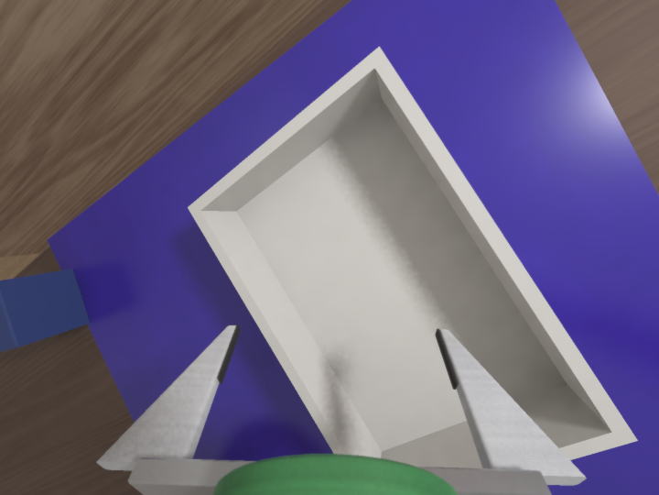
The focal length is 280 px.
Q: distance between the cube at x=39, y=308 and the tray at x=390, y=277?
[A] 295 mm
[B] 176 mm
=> A
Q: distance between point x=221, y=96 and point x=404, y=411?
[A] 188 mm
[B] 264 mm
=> B
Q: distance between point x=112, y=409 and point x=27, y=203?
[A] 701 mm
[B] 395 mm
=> A
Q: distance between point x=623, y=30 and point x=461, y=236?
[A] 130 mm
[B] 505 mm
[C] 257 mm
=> A
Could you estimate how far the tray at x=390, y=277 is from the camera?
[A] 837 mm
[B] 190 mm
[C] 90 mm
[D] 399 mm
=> B
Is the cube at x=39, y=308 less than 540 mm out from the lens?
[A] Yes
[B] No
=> A
